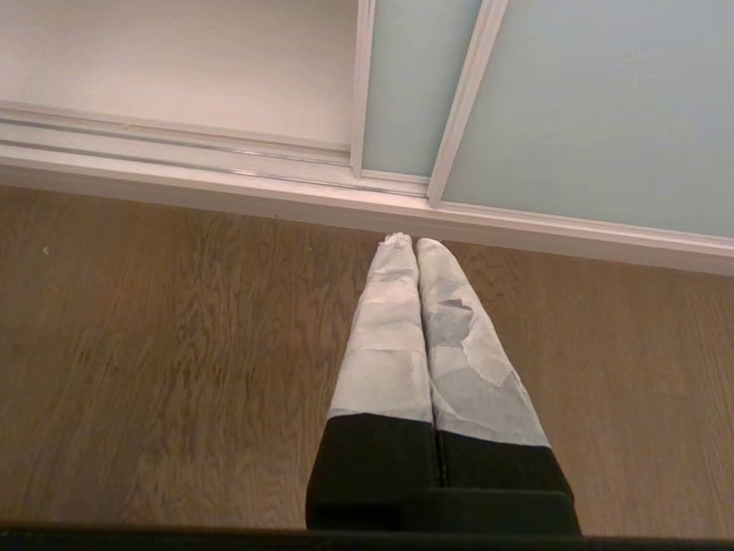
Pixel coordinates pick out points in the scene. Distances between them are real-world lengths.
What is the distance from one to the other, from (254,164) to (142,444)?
16.61 inches

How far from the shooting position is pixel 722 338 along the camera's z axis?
767 millimetres

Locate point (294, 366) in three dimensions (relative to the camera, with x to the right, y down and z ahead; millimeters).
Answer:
(-102, 128, 692)

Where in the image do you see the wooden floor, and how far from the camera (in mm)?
[104,343], 685 mm

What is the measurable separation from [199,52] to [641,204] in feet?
2.402

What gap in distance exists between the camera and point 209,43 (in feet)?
2.749

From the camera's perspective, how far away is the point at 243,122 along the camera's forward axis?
77.3cm

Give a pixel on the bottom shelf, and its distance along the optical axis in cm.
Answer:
[144,60], 81.1 cm

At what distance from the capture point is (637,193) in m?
0.669

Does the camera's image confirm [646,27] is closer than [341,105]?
Yes

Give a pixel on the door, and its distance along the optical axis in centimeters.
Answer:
(639, 100), 53.5 centimeters

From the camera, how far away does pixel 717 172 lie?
2.034ft

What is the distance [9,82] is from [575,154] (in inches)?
33.50

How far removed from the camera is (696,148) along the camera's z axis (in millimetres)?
587

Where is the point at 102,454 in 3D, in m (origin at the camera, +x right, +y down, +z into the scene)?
(-0.338, 0.228, 0.624)

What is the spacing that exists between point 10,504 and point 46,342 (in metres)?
0.205

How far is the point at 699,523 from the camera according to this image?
64.6 cm

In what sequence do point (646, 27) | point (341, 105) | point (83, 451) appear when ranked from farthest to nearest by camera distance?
point (341, 105), point (83, 451), point (646, 27)

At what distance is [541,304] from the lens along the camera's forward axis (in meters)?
0.765

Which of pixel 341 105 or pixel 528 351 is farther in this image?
pixel 341 105

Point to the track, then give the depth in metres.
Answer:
(104,156), 0.739 metres
